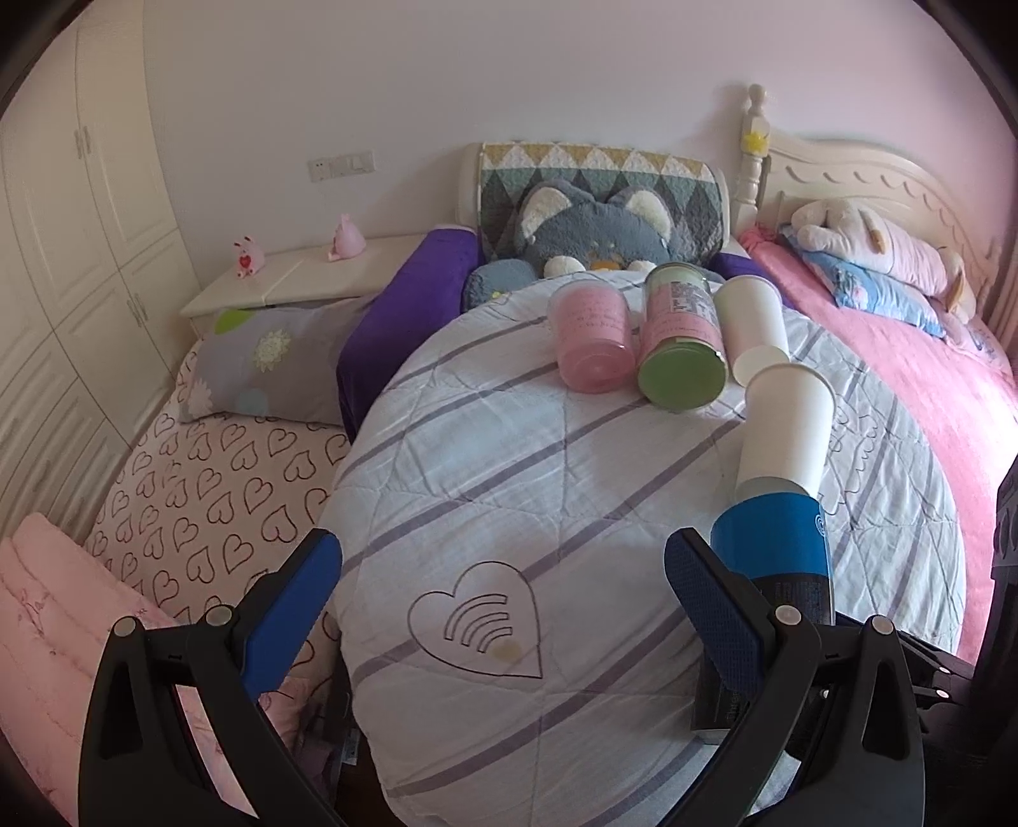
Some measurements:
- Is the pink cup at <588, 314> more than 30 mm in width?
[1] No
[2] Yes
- 2
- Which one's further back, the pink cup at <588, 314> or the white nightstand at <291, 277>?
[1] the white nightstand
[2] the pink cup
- 1
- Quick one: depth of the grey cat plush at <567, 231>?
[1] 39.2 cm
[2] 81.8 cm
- 2
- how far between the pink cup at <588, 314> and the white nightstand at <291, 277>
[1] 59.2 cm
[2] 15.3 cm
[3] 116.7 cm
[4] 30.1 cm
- 3
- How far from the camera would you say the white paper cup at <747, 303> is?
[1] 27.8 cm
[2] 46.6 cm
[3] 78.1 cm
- 1
